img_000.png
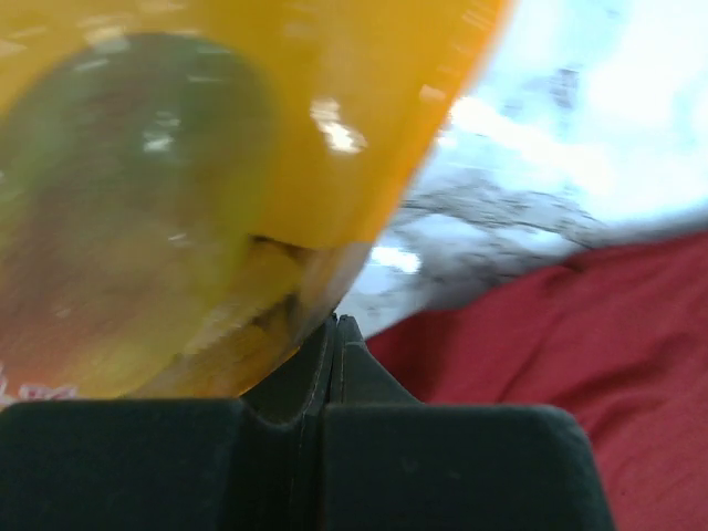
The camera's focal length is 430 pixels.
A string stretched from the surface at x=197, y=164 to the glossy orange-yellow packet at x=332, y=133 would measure 4.2 cm.
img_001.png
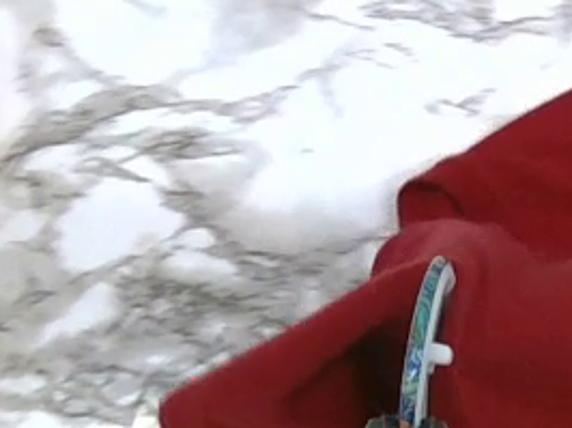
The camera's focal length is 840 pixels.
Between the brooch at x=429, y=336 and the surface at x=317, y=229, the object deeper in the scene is the surface at x=317, y=229.
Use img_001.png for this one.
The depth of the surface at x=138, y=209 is 41.3 cm.
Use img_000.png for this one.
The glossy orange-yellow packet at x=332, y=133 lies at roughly 12.9 cm from the camera.
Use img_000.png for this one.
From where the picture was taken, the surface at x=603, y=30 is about 12.6 cm away.
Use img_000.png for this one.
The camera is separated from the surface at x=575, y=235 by 16.2 cm.
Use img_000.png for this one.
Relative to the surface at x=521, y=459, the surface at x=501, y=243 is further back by 13.0 cm.
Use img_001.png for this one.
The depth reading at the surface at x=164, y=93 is 42.5 cm.
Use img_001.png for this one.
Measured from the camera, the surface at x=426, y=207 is 39.4 cm away.
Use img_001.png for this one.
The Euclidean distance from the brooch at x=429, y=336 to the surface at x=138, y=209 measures 28.1 cm.
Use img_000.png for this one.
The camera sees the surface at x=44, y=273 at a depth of 13.5 cm.
